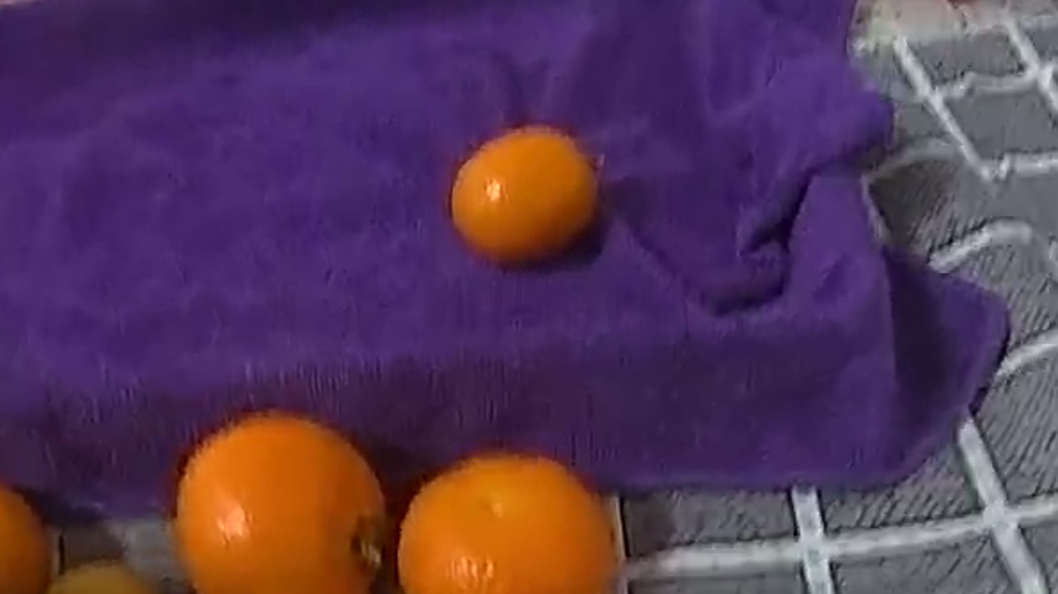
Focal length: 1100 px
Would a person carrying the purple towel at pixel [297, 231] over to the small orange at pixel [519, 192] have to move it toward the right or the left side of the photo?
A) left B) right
B)
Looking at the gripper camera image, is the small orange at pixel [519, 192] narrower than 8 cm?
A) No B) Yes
B)
